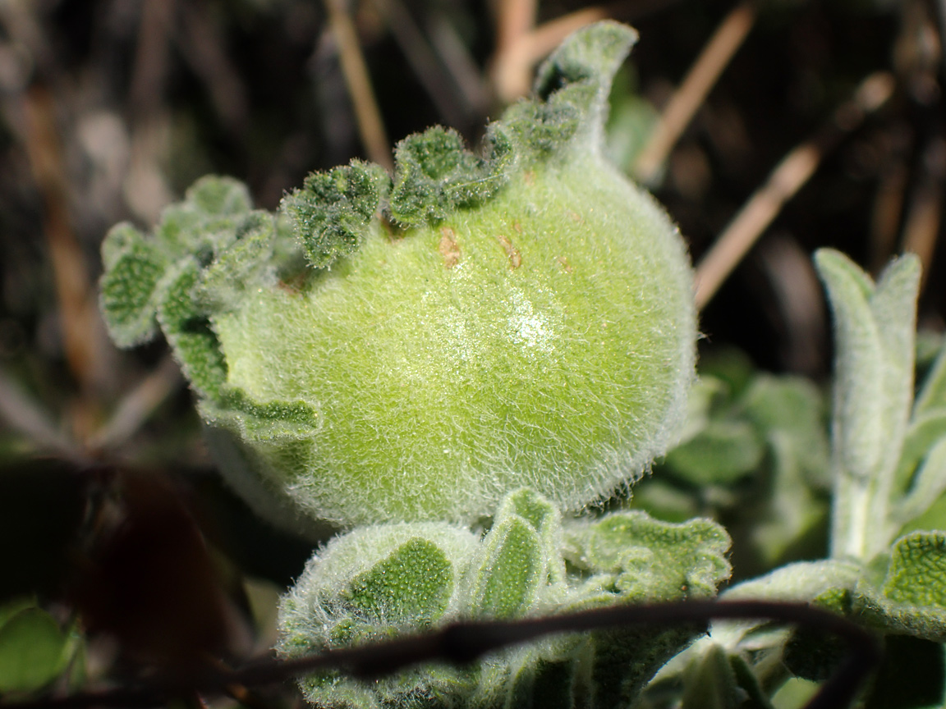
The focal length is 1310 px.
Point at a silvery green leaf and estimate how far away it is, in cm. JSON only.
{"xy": [870, 394], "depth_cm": 6.2}
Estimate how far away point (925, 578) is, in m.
0.054
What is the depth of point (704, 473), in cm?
7.0
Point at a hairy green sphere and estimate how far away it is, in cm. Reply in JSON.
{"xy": [439, 321], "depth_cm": 5.2}
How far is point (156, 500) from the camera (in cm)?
6.2
